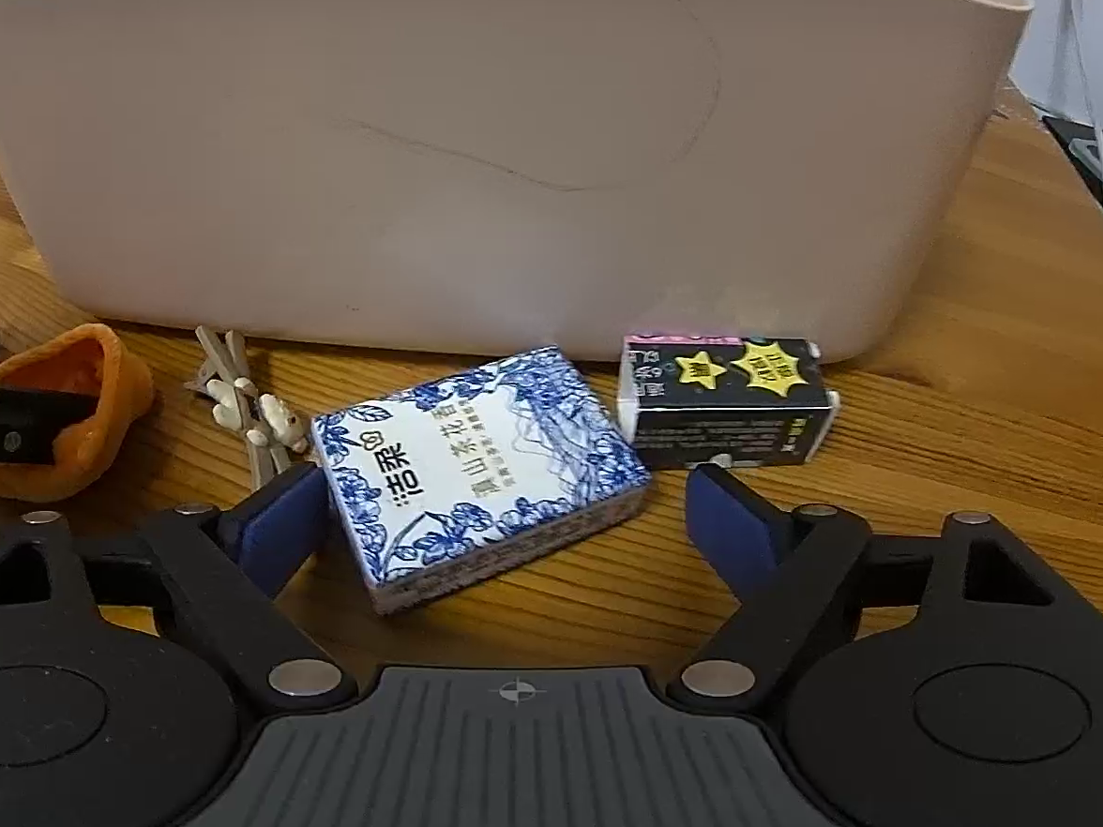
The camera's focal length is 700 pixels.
**Question:** Centered and lined up on top of the blue-and-white box located at (465, 476), would the beige bin located at (403, 100) extend past both ends of it?
A) no B) yes
**Answer:** B

**Question:** Suppose a gap were cut just big enough for the beige bin located at (403, 100) to drop through. Could the blue-and-white box located at (465, 476) be dropped through it?
A) yes B) no
**Answer:** A

